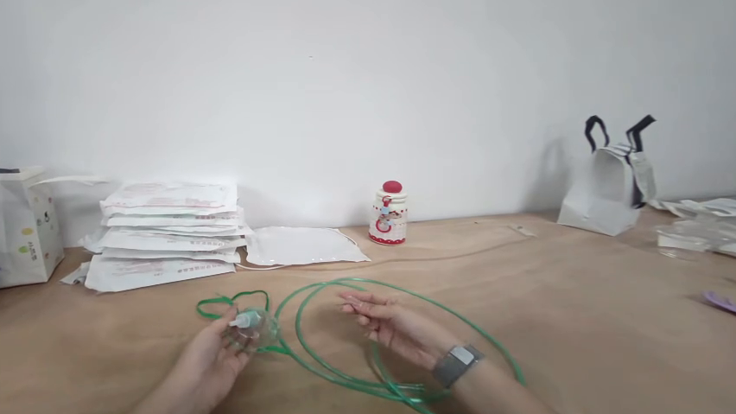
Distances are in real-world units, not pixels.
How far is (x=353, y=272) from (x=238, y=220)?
0.250m

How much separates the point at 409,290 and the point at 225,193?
390mm

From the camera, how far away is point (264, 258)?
518mm

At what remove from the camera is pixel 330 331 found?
16.85 inches

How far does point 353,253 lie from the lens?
62.5cm

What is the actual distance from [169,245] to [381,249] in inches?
17.22

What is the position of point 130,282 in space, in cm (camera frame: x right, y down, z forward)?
(-39.0, 17.9, 39.3)

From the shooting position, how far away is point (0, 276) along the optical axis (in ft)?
1.034

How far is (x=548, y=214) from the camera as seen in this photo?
39.73 inches

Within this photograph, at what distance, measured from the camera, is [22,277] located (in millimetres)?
336

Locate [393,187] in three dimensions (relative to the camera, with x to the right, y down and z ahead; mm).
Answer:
(50, -60, 652)

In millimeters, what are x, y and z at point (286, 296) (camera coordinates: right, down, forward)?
(-134, 191, 466)

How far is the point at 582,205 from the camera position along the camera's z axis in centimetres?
90.0

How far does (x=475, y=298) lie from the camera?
578mm

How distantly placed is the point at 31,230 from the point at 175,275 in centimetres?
26.5

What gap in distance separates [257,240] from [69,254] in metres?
0.420

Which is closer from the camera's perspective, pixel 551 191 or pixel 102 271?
pixel 102 271

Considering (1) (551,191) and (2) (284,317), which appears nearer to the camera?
(2) (284,317)

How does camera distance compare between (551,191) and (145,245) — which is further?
(551,191)

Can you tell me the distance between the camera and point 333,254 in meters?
0.601

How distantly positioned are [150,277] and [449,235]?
65.9cm
